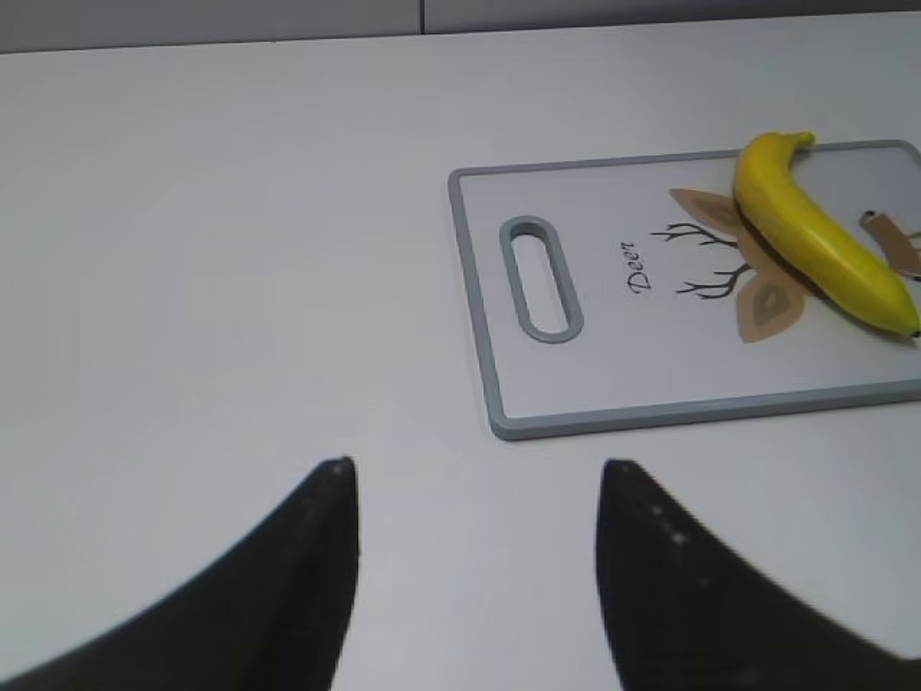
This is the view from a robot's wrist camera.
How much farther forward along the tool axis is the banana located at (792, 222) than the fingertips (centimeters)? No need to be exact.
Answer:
34 centimeters.
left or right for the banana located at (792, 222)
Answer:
Right.
